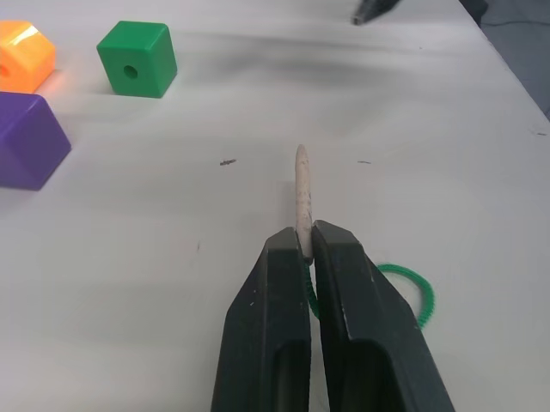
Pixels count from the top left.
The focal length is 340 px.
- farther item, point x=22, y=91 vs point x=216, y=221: point x=22, y=91
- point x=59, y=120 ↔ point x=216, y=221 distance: 110 mm
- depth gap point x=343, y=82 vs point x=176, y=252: 74 mm
